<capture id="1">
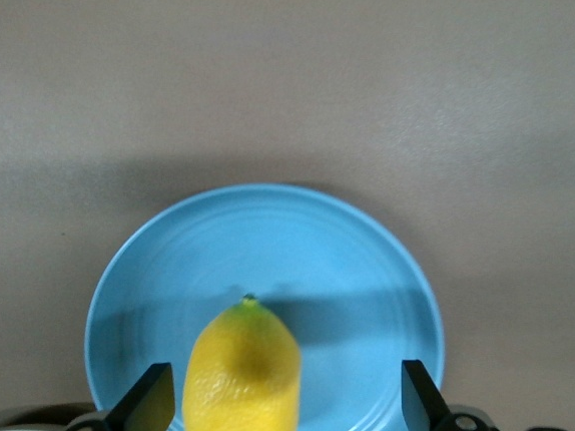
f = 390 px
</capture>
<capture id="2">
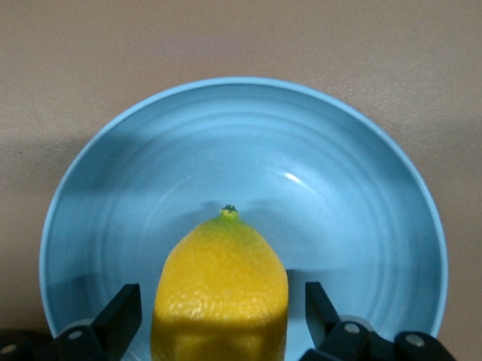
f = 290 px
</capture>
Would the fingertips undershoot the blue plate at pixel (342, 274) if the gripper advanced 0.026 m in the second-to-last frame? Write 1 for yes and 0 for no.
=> 1
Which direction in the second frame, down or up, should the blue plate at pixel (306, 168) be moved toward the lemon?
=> down
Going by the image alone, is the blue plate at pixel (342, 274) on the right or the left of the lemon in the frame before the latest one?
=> right
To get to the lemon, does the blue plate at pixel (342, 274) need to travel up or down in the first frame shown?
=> down
